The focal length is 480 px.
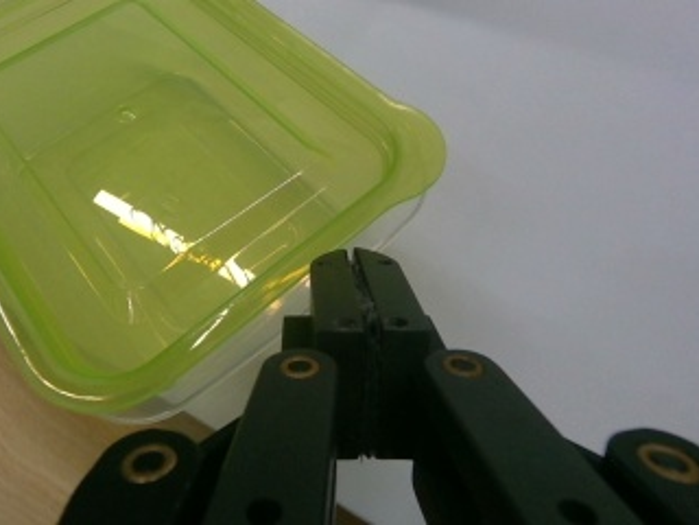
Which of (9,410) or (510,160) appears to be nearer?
(9,410)

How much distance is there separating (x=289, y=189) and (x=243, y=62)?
0.237 feet

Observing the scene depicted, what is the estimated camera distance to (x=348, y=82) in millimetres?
203

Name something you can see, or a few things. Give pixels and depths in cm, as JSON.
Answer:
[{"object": "rectangular container", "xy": [143, 187], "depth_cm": 18.4}]

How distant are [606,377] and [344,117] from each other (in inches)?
5.35

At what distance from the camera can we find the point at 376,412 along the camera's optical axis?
0.254ft

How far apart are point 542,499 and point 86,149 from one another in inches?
8.07

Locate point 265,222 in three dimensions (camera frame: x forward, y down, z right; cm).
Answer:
(17.8, -1.5, -3.2)

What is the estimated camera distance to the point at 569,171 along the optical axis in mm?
195

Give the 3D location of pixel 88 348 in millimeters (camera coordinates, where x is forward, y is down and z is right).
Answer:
(155, 29, -89)

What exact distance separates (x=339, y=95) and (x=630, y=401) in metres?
0.15

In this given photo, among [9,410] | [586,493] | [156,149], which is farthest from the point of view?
[156,149]

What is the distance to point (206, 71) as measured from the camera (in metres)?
0.21

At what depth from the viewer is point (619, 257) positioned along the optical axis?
18.0 centimetres

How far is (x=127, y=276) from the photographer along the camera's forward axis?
0.17 metres

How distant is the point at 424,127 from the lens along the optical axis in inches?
7.84

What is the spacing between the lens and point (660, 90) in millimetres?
215

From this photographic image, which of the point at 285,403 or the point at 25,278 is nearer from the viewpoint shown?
the point at 285,403
